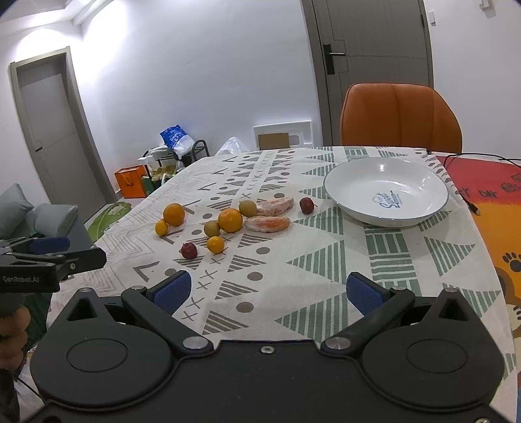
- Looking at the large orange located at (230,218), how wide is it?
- 38 millimeters
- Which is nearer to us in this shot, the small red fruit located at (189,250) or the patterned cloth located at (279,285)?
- the patterned cloth
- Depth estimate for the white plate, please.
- 384 millimeters
